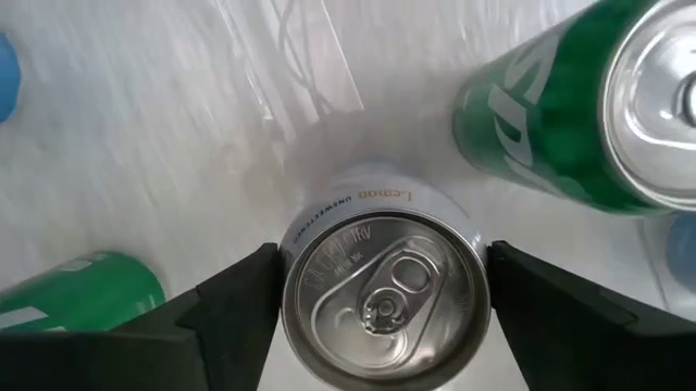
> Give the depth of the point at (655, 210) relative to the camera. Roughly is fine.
8 centimeters
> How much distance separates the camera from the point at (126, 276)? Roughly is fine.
19 centimeters
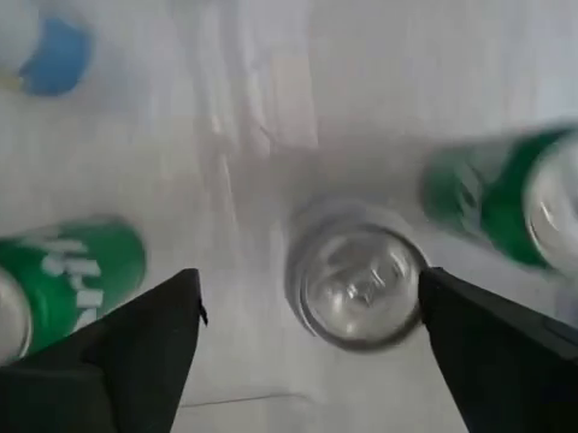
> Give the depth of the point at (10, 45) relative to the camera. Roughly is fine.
19 centimeters
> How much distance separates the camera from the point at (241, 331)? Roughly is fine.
29 centimeters
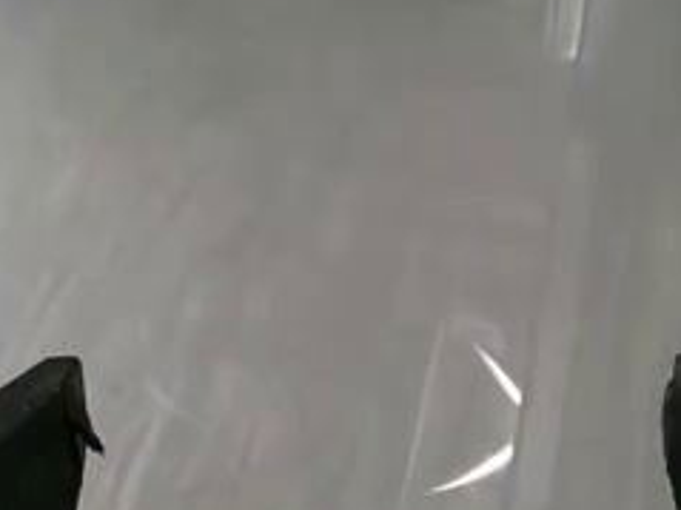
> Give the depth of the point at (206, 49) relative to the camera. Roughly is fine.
31 centimeters
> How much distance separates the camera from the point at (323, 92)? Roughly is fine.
29 centimeters
